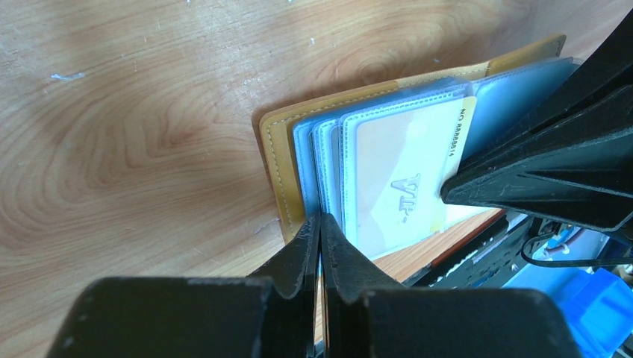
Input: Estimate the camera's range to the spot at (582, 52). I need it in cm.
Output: 23.2 centimetres.
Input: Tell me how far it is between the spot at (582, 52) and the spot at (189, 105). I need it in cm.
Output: 27.5 centimetres.
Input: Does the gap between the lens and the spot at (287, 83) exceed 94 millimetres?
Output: Yes.
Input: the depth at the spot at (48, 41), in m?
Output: 0.079 metres.
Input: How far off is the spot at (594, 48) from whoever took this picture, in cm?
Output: 24.0 centimetres.
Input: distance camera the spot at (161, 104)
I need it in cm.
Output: 9.9 centimetres.
